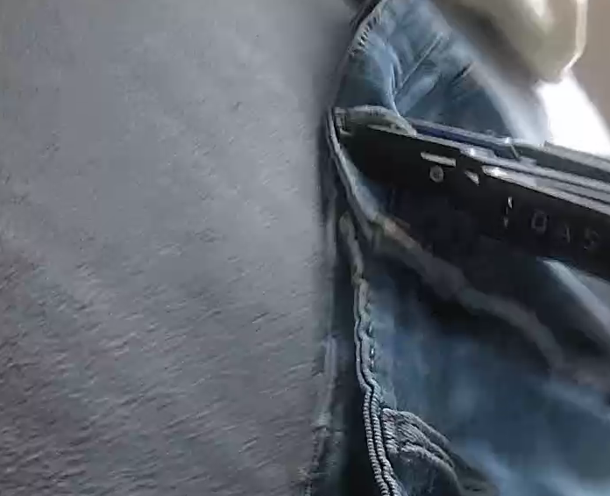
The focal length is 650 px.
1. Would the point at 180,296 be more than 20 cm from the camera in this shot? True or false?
false
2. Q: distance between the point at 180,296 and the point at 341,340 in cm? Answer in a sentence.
My estimate is 5.4 cm.
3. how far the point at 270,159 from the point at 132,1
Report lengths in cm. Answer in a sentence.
My estimate is 6.3 cm.
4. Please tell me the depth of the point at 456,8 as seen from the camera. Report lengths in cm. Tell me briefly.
48.1 cm from the camera.
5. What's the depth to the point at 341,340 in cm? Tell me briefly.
Depth: 17.9 cm.
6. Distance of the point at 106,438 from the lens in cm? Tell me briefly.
Around 11.3 cm.
